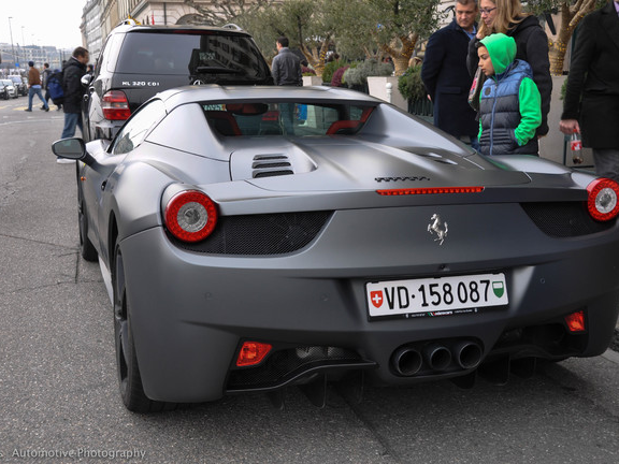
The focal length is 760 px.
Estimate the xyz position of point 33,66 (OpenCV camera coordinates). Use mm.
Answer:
(-12904, -7774, 35855)

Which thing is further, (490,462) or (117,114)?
(117,114)

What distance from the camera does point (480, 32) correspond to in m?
4.97

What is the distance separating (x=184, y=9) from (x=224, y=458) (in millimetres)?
68045

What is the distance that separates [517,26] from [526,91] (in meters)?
0.57

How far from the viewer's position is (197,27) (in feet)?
28.2

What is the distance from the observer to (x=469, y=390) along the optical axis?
10.7ft

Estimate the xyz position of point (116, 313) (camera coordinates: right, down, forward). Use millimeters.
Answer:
(-814, 343, 3229)

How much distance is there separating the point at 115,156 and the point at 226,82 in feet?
14.9

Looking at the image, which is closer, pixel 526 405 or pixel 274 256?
pixel 274 256

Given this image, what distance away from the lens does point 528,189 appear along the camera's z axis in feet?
9.11

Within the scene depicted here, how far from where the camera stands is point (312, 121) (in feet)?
12.8

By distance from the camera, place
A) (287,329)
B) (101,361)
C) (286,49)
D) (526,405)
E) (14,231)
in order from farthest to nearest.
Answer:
(286,49)
(14,231)
(101,361)
(526,405)
(287,329)

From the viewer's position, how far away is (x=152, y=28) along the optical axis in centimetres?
834

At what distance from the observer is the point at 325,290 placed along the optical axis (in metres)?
2.50

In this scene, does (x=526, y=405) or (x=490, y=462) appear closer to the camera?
(x=490, y=462)

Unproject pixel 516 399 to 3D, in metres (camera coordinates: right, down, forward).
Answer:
(0.87, 0.70, 3.18)

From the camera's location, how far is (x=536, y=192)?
278cm

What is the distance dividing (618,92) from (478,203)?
9.72 feet

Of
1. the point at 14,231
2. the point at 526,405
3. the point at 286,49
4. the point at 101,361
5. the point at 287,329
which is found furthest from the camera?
the point at 286,49

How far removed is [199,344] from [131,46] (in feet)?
21.1

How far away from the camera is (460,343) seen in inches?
105

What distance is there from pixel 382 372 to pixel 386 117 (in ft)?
5.47
